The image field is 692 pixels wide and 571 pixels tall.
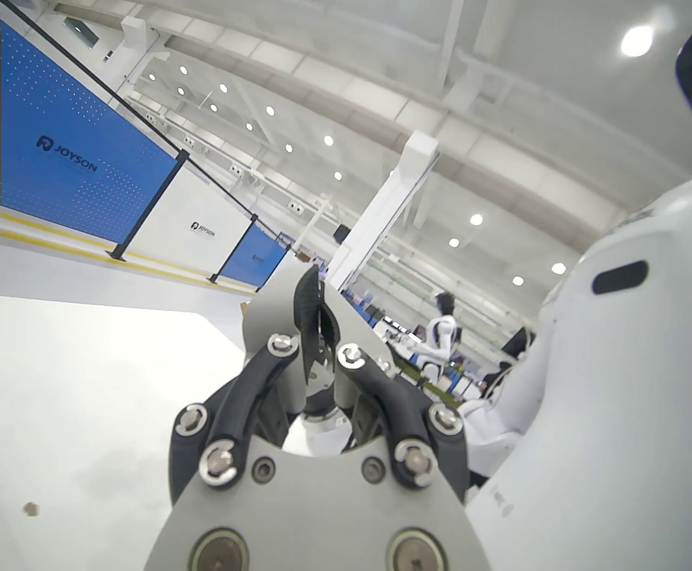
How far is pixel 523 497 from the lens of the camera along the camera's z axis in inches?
7.62

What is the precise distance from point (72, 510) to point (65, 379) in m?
0.189

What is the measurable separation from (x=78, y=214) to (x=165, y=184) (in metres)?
0.728

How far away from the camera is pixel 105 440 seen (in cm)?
30.0

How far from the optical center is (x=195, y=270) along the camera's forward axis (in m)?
3.325

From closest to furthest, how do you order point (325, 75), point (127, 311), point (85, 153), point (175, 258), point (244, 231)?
point (127, 311) < point (85, 153) < point (175, 258) < point (244, 231) < point (325, 75)

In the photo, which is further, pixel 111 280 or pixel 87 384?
pixel 111 280

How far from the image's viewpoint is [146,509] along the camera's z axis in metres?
0.265

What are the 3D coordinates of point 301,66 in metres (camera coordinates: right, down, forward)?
(-0.596, -5.083, 5.701)

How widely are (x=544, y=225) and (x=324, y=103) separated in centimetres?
581.2

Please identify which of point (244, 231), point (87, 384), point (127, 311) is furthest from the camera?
point (244, 231)

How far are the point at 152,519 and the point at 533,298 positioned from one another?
8.875 meters

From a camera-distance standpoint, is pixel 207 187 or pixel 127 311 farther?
pixel 207 187

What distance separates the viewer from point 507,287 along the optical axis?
6.930 meters

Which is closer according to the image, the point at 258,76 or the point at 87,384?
the point at 87,384

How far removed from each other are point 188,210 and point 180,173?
0.432 metres

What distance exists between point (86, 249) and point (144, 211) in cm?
56.9

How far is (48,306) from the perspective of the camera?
0.420m

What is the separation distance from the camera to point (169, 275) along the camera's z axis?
2.753 meters

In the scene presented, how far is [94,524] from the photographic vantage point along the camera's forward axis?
0.218 meters

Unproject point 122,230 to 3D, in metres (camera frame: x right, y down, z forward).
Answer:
(-1.814, -0.519, 2.213)

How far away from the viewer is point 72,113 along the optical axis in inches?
57.52

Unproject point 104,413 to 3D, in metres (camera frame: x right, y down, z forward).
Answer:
(-0.303, 0.170, 0.332)
